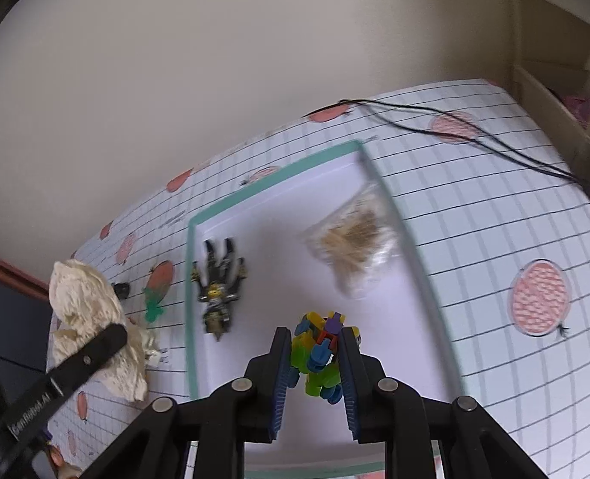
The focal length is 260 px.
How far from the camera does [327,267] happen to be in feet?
0.783

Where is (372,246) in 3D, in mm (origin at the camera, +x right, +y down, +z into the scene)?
(57, 5, 190)

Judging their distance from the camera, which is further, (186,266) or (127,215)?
(127,215)

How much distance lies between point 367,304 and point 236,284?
0.135m

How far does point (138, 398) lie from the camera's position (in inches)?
5.73

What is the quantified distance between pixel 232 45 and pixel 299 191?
26.4 cm

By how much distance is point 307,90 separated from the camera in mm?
385

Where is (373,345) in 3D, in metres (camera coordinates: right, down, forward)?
(0.062, 0.083, 0.189)

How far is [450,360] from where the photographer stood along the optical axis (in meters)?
0.151

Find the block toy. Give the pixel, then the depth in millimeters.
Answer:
(321, 356), 108 millimeters

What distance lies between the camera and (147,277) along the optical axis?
0.367m

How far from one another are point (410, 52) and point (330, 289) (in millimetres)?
382

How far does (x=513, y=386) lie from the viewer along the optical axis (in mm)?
123

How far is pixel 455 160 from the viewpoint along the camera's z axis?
9.27 inches

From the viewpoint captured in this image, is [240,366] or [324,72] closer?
[240,366]

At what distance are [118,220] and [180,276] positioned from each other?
13.75 inches

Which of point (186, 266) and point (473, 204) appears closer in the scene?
point (473, 204)

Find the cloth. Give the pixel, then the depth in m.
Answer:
(498, 220), 0.188 m

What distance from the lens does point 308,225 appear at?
0.885ft
